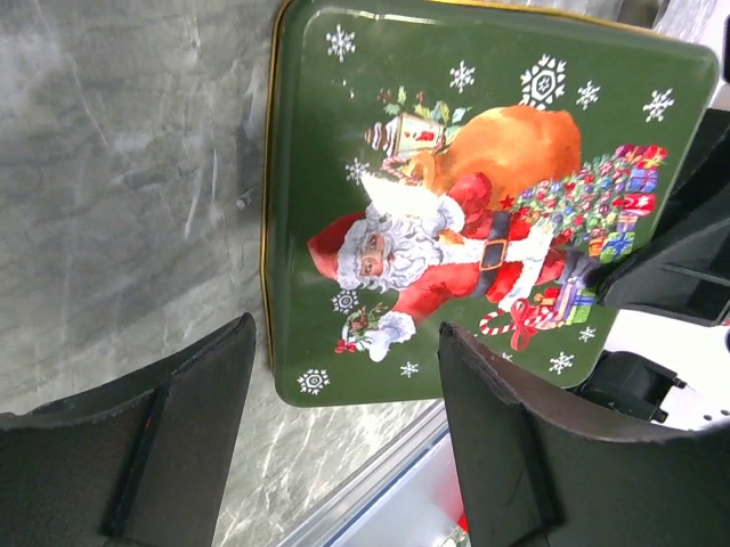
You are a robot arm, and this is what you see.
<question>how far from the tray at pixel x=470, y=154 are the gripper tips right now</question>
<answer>Approximately 3 in.</answer>
